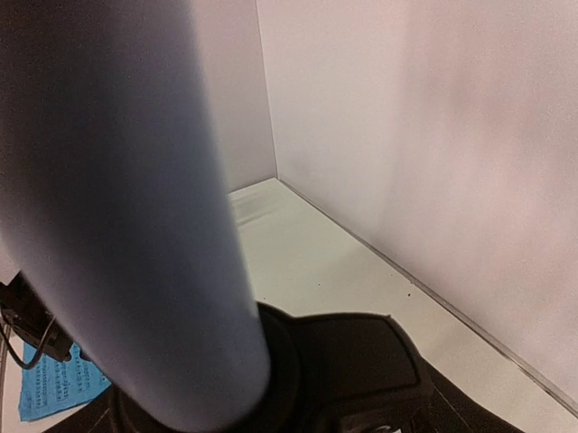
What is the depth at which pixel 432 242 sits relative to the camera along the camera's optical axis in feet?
1.392

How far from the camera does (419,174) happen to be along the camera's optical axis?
0.404 metres

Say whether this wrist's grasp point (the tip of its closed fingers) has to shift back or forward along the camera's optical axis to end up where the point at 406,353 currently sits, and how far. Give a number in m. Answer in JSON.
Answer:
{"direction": "back", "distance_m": 0.022}

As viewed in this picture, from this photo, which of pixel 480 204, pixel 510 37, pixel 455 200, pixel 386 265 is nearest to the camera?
pixel 510 37

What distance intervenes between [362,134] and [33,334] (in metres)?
0.503

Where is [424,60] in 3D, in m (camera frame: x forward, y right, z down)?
(0.322, 0.175, -0.192)

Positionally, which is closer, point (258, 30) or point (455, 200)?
point (455, 200)

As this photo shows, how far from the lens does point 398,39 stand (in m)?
0.339

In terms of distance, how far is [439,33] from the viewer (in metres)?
0.286

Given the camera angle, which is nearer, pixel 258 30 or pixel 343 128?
pixel 343 128

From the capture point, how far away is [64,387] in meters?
0.334

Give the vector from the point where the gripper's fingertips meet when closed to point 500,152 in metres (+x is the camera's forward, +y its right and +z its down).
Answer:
(0.187, 0.241, -0.123)

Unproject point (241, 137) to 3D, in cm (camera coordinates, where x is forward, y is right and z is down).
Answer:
(72.8, -9.9, -19.1)

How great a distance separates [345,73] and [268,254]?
1.121 ft

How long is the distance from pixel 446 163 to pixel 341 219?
0.959ft

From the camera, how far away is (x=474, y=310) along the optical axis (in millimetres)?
381

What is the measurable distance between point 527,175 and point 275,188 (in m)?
0.579

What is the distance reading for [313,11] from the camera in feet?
1.488

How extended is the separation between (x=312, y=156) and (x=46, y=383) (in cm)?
65.1

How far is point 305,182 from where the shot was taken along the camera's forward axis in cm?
70.4

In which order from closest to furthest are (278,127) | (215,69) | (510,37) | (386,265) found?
(510,37) → (386,265) → (215,69) → (278,127)

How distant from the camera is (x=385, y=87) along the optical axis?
39.8 cm

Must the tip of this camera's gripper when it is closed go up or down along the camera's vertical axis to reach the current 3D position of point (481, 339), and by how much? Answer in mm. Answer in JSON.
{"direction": "down", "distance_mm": 120}

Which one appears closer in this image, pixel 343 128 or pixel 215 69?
pixel 343 128

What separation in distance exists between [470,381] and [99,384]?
0.502m

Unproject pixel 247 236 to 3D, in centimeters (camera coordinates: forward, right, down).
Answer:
(61.0, -6.9, 3.9)

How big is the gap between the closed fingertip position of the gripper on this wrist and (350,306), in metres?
0.372
